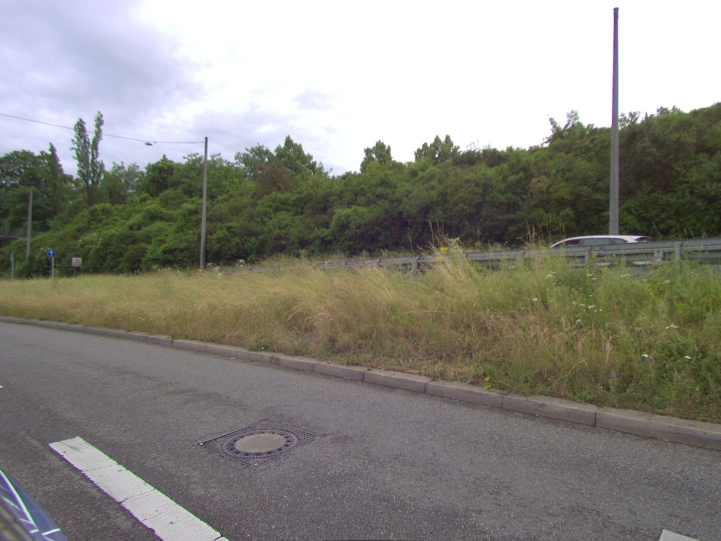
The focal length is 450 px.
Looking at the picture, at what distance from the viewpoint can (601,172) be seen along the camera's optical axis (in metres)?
21.8

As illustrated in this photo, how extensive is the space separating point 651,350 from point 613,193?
16941 mm

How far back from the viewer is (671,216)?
19.2 meters

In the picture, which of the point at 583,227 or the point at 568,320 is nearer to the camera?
the point at 568,320

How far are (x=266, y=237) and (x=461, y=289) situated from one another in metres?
29.4

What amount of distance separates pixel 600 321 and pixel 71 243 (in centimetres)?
6261

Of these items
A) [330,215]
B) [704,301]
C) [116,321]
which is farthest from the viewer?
[330,215]

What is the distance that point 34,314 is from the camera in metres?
15.3

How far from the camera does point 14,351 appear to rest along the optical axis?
369 inches

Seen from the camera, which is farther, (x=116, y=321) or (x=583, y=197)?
(x=583, y=197)

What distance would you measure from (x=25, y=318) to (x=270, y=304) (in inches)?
432

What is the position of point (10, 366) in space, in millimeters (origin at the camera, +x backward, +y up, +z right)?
(-7778, -1583, -5935)

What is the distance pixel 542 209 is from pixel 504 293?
1814 cm

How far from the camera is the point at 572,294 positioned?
656 centimetres

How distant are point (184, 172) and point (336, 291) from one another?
6464 cm

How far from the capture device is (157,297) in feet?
42.1

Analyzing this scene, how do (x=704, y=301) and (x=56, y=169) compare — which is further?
(x=56, y=169)

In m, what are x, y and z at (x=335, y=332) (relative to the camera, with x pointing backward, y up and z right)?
(-7.75, -1.04, -0.42)

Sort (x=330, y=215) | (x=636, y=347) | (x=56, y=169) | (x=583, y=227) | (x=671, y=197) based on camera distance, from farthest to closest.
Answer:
(x=56, y=169) → (x=330, y=215) → (x=583, y=227) → (x=671, y=197) → (x=636, y=347)

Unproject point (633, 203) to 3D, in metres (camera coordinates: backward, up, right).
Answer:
(-20.08, 2.94, 12.38)

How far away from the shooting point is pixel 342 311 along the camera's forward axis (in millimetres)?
8066

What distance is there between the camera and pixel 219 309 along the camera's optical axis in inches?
408

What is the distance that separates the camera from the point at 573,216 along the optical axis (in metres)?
21.3
